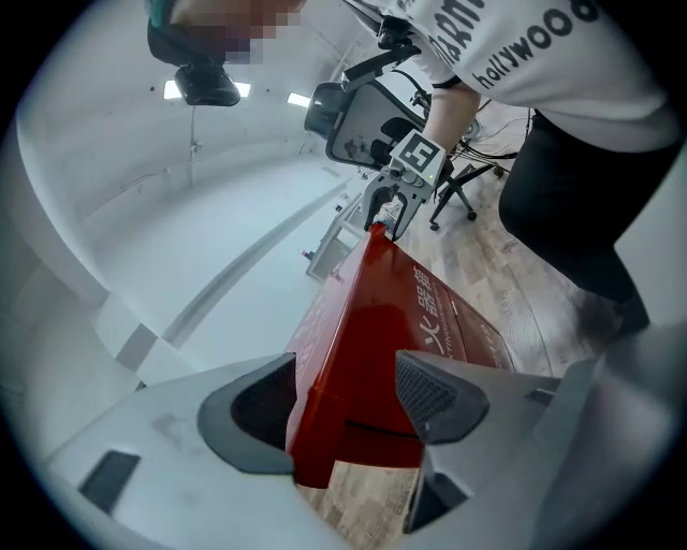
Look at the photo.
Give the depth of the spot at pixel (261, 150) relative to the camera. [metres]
Close to 2.668 metres.
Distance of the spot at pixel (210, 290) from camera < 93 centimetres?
no
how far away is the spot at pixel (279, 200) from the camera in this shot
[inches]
Estimated at 98.5 inches.
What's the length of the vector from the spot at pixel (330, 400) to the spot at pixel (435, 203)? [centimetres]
I'd say 181.2 centimetres.
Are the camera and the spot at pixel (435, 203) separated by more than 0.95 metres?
yes
